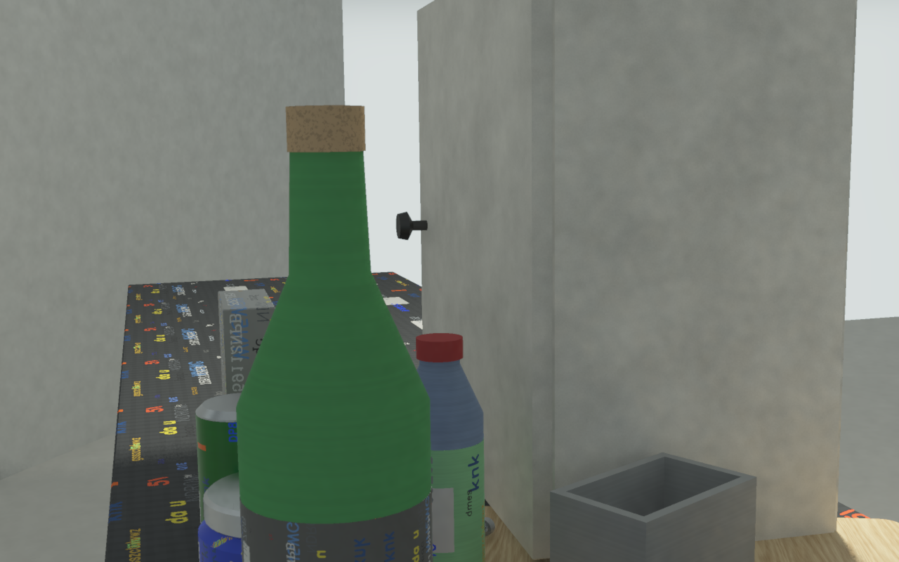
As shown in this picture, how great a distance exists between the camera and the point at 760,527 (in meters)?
0.743

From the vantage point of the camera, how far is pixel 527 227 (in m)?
0.687

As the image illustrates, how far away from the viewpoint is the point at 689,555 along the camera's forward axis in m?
0.616

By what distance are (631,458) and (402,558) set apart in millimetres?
350

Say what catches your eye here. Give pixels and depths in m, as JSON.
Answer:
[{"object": "bottle", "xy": [454, 450], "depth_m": 0.644}]

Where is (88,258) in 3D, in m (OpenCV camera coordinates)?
(-1.297, -0.080, 3.747)

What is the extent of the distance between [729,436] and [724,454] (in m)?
0.013

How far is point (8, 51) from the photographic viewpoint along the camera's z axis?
11.004 feet

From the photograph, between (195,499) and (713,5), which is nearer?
(713,5)

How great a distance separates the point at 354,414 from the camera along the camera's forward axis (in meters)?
0.377

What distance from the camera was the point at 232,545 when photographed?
51.9 centimetres

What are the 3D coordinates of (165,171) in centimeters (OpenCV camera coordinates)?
(-113.3, -43.5, 415.3)

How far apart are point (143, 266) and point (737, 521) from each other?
366.6 centimetres

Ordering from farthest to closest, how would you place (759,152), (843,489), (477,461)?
1. (843,489)
2. (759,152)
3. (477,461)

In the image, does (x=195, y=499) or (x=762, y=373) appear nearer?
(x=762, y=373)

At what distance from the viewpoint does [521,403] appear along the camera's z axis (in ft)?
2.359

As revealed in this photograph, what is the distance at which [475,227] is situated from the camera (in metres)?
0.821

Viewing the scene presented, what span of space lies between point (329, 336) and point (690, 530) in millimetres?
323
